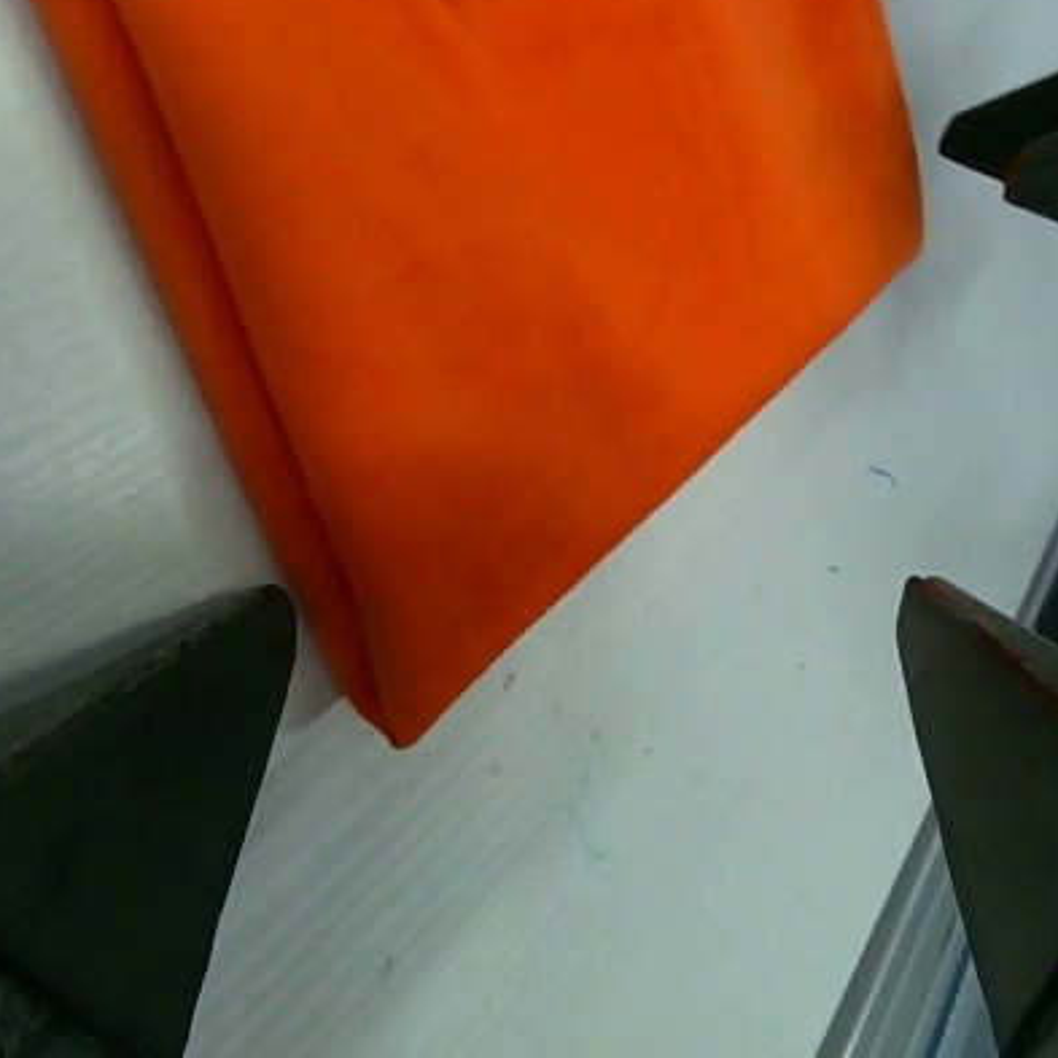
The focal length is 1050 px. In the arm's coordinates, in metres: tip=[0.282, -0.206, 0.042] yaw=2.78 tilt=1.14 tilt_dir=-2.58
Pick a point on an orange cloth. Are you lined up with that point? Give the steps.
Orange cloth: pixel (485, 87)
Where the gripper would land if lowered vertically: (472, 575)
Error right in the image ≈ 0.006 m
Error up in the image ≈ 0.077 m
Image right, in the arm's axes = (cos(yaw), sin(yaw)) = (cos(2.78), sin(2.78)) = (-0.935, 0.354)
Image up, in the arm's axes = (-sin(yaw), cos(yaw)) = (-0.354, -0.935)
Move = error right × image right + error up × image up = 0.006 × (-0.935, 0.354) + 0.077 × (-0.354, -0.935) = (-0.033, -0.070) m
New position = tip + move = (0.282, -0.206) + (-0.033, -0.070) = (0.249, -0.276) m
Length of the move = √((-0.033)² + (-0.070)²) = 0.077 m
Lined up (within 0.02 m)? 0.077 ≥ 0.02, so no
